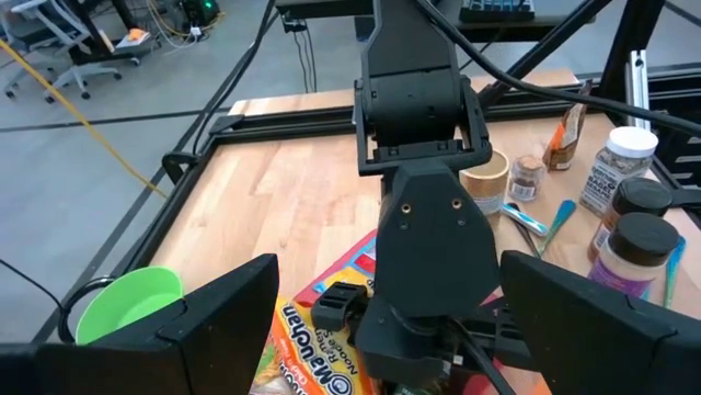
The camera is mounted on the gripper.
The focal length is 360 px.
(1) depth from camera for the Maruchan packet @ (319, 340)
Solution: roughly 0.303 m
(2) From the camera's point of view, which is nearer: the spot at (261, 291) or the spot at (451, 82)?
Solution: the spot at (261, 291)
(3) What is the depth value of the spot at (312, 270)?
Solution: roughly 0.461 m
(4) farther from camera: the spot at (180, 214) than the spot at (195, 69)?
Solution: no
(5) How far away does the spot at (141, 58) sit from the point where this was shot?
Solution: roughly 3.837 m
(6) What is the distance between the camera and the spot at (148, 85)?
Solution: roughly 3.276 m
